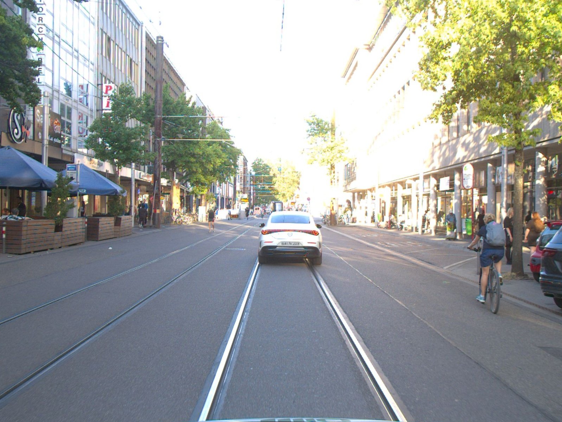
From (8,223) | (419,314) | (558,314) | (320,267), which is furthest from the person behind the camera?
(8,223)

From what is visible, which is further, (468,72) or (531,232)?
(531,232)

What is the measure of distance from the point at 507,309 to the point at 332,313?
10.9ft

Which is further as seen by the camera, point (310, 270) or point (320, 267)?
point (320, 267)

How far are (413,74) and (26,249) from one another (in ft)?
41.9

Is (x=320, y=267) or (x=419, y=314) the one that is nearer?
(x=419, y=314)

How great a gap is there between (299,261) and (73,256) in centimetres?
690

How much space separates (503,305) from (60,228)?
16.2 metres

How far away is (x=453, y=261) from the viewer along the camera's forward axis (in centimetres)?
1880

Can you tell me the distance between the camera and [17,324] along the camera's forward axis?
7490 millimetres

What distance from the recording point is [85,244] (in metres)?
22.4

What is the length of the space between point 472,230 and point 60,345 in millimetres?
29279

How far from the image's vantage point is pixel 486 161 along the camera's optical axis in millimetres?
28737

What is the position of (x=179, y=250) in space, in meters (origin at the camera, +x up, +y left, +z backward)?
(-1.39, 3.70, -20.69)

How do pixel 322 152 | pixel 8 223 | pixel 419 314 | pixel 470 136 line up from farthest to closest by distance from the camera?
pixel 322 152 → pixel 470 136 → pixel 8 223 → pixel 419 314

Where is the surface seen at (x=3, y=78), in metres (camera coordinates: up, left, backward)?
(4.00, 8.81, -17.90)

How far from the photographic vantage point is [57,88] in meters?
33.2

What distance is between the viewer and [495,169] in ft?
87.6

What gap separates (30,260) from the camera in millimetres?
15953

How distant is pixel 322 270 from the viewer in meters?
14.4

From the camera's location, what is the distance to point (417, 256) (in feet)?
69.1

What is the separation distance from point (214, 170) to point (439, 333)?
63.5m

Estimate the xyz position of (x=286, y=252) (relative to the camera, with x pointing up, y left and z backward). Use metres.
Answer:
(-1.05, -0.15, -15.08)
